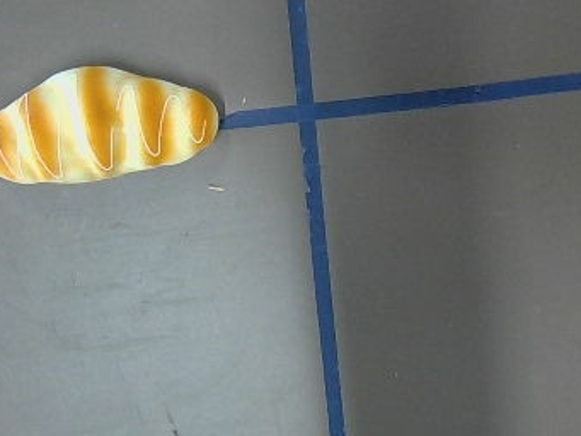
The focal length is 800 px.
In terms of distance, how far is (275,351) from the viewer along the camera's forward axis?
1.620 ft

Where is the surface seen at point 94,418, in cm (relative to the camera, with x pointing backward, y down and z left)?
(-50.1, 12.7, 12.5)

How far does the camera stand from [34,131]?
43.9cm

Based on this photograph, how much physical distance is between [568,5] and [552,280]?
0.161 m

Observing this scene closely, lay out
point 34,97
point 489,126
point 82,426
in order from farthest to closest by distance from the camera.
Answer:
1. point 82,426
2. point 489,126
3. point 34,97

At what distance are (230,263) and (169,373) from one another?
0.082 metres

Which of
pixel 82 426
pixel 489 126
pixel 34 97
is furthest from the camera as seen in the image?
pixel 82 426

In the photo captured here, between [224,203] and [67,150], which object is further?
[224,203]

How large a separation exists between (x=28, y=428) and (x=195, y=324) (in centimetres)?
12.8

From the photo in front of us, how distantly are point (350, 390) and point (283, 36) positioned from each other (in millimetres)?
220

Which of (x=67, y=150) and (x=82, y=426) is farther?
(x=82, y=426)

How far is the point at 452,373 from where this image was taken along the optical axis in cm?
49.7

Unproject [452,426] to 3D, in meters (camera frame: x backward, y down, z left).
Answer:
(-0.503, 0.134, -0.104)

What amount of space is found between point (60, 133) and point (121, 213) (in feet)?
0.209

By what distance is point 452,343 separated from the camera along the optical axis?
1.618ft

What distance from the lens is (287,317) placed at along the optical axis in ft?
1.608

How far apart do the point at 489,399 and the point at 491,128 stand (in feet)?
0.560

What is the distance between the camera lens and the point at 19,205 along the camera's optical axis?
0.477 meters

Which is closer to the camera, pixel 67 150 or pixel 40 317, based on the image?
pixel 67 150

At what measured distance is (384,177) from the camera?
1.558 ft

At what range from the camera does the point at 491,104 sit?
468 millimetres

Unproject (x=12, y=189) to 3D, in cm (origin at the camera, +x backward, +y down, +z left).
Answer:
(-47.6, -1.6, 16.4)

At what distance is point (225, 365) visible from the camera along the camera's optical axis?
1.625 ft
